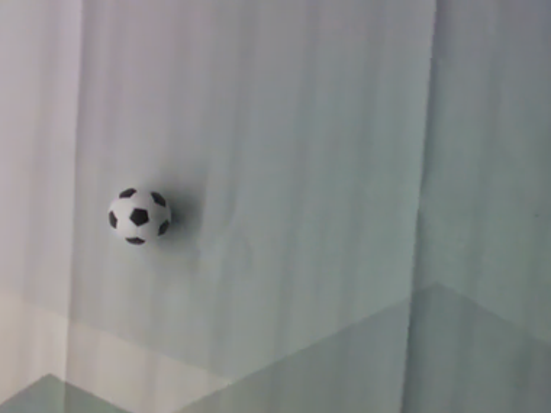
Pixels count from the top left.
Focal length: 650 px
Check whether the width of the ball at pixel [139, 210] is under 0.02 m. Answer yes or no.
No.
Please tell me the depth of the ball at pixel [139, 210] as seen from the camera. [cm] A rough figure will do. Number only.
38
